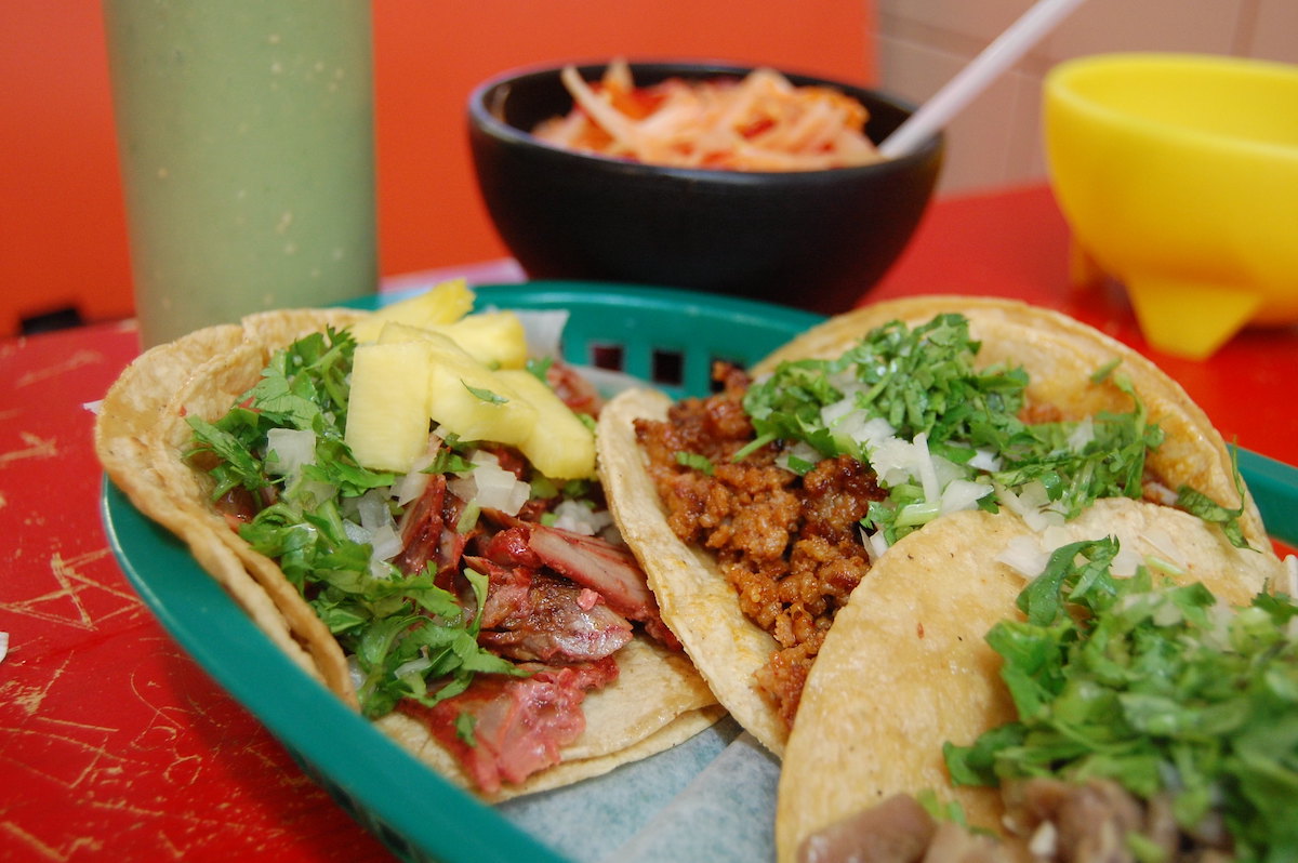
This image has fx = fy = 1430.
Question: The ground chorizo meat vs the black bowl @ (694, 202), which is nearer the lens? Reply in plain English.
Answer: Looking at the ground chorizo meat and the black bowl @ (694, 202), the camera sits closer to the ground chorizo meat.

Question: the meat chunk @ (514, 720) or the green herb garnish @ (953, 430) nearer to camera
Reply in plain English.
Answer: Between the meat chunk @ (514, 720) and the green herb garnish @ (953, 430), the one more in the foreground is the meat chunk.

Question: Is the breadth of the green herb garnish @ (953, 430) smaller than 3 cm? (yes/no)
Answer: No

Question: Determine the length of the green herb garnish @ (953, 430). Reply in plain English.
Answer: Measured end to end, the green herb garnish @ (953, 430) is approximately 10.9 cm.

Question: Check the length of the black bowl @ (694, 202). Reply in plain English.
Answer: Tip to tip, the black bowl @ (694, 202) measures about 12.1 cm.

